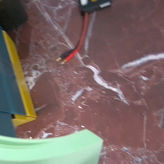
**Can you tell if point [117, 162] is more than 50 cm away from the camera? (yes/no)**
No.

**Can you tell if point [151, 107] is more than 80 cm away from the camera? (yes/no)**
No.

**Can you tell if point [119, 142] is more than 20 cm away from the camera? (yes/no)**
Yes.

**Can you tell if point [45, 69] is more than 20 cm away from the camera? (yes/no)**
Yes.

